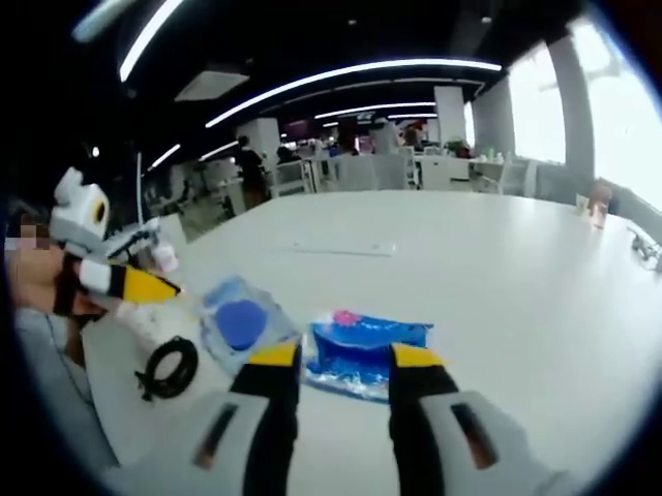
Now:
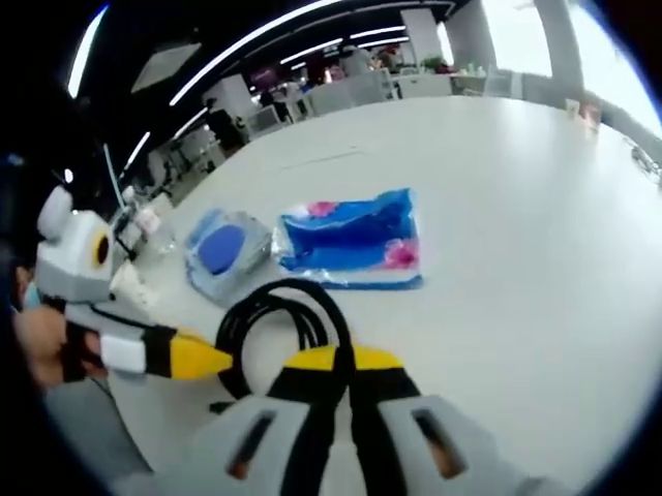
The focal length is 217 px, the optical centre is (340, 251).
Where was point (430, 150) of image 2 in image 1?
[447, 266]
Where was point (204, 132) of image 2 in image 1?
[228, 165]
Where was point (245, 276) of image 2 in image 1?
hidden
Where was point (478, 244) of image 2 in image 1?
[471, 373]
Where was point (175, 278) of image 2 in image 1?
[187, 329]
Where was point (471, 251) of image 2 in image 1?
[464, 379]
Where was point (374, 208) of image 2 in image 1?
[396, 338]
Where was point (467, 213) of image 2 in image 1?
[468, 343]
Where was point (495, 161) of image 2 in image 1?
[503, 285]
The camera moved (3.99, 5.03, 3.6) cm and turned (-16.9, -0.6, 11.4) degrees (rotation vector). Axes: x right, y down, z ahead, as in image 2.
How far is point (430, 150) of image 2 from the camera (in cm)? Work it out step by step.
In image 1: (447, 266)
Lens distortion: too large to triangulate
Estimated depth ≈ 29.9 cm
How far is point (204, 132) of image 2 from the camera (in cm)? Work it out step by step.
In image 1: (228, 165)
Lens distortion: too large to triangulate
Estimated depth ≈ 397.8 cm
